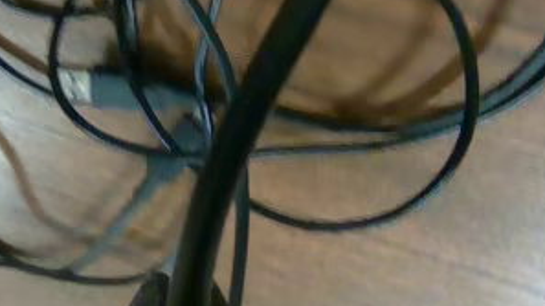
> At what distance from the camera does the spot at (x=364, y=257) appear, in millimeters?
210
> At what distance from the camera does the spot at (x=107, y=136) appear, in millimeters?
213
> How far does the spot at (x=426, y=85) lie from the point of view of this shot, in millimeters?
186
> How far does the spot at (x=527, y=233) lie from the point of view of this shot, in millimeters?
197
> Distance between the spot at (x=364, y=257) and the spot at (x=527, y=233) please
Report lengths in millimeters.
50
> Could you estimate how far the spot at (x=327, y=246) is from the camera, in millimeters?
212
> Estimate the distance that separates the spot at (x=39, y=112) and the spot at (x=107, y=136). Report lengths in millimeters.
29
